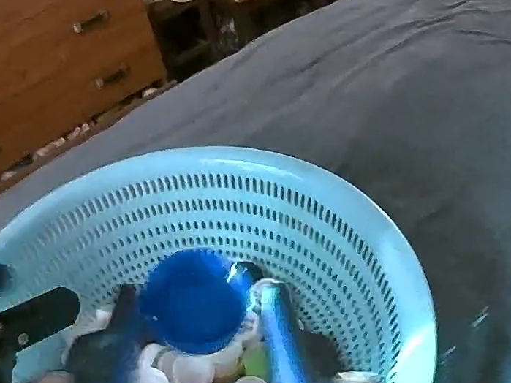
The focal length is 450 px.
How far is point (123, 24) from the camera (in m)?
1.22
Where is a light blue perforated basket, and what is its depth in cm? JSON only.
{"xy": [376, 267], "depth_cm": 28.1}
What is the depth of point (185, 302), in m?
0.12
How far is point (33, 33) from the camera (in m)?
1.08
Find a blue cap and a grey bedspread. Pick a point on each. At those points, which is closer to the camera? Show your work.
Blue cap: pixel (194, 305), depth: about 11.9 cm
Grey bedspread: pixel (449, 70), depth: about 58.1 cm
Depths: 11.9 < 58.1
Answer: blue cap
